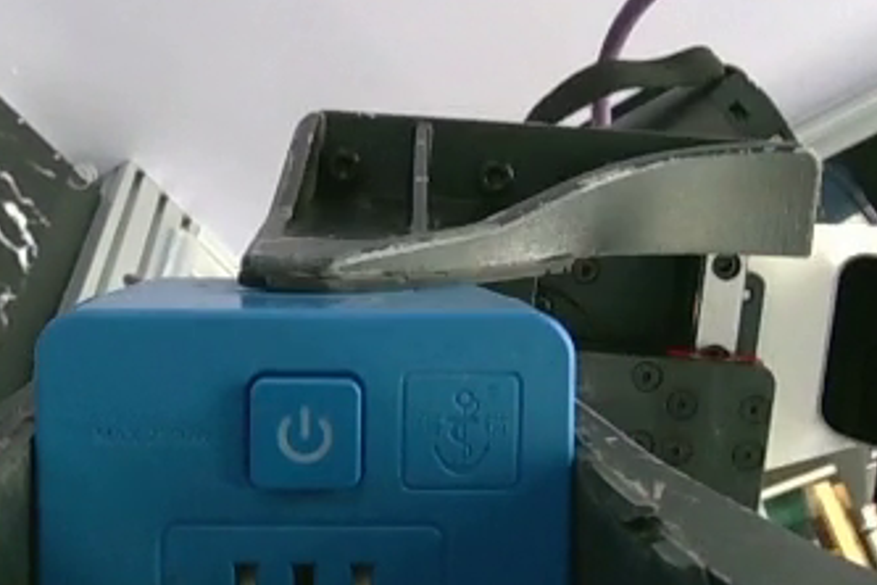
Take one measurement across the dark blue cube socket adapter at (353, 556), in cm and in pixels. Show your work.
Actual size ≈ 5.6 cm
Endpoints: (40, 556), (567, 556)
Size in pixels = 567 - 40 = 527 px
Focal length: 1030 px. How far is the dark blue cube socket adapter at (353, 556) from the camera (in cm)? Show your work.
Depth = focal length · actual size / size in pixels = 1030 · 5.6 / 527 = 10.9 cm
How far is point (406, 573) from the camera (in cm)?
10.8
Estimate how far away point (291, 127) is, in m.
0.843
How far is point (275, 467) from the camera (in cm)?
10.7
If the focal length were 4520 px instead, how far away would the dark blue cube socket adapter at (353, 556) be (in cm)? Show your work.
Depth = focal length · actual size / size in pixels = 4520 · 5.6 / 527 = 48.0 cm
